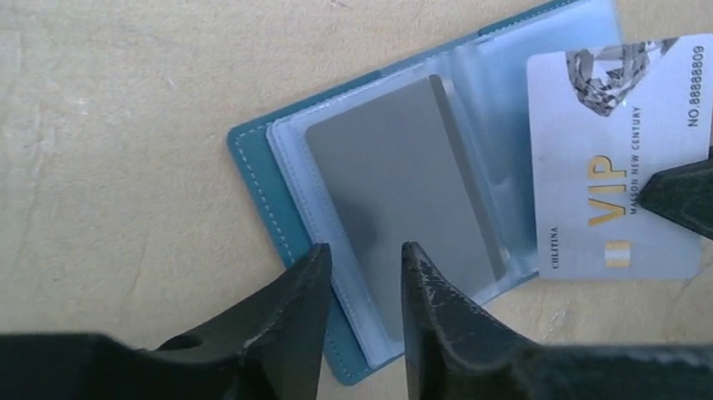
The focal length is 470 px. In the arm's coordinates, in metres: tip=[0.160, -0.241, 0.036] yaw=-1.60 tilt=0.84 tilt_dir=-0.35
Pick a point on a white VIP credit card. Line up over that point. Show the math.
White VIP credit card: pixel (621, 113)
Where the gripper would land: (350, 243)
Offset right in the image: about 0.077 m
Offset up in the image: about 0.044 m
Image right, in the arm's axes = (cos(yaw), sin(yaw)) = (cos(-1.60), sin(-1.60)) = (-0.029, -1.000)
Image up, in the arm's axes = (-sin(yaw), cos(yaw)) = (1.000, -0.029)
Move = offset right * image right + offset up * image up = 0.077 * (-0.029, -1.000) + 0.044 * (1.000, -0.029) = (0.042, -0.078) m
New position = tip + move = (0.160, -0.241) + (0.042, -0.078) = (0.202, -0.319) m
Distance to move = sqrt(0.042^2 + (-0.078)^2) = 0.089 m
Lined up already (within 0.02 m)? 0.089 >= 0.02, so no
